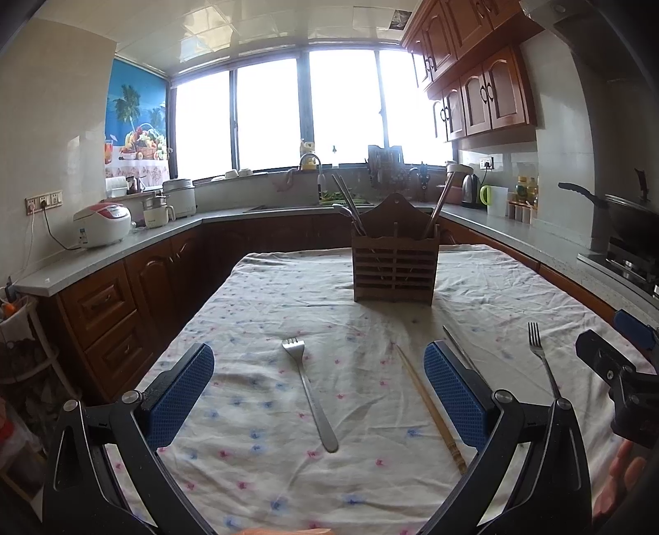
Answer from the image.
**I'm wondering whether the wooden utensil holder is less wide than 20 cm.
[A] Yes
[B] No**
A

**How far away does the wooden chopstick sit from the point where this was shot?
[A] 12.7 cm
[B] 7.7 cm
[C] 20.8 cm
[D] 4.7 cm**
C

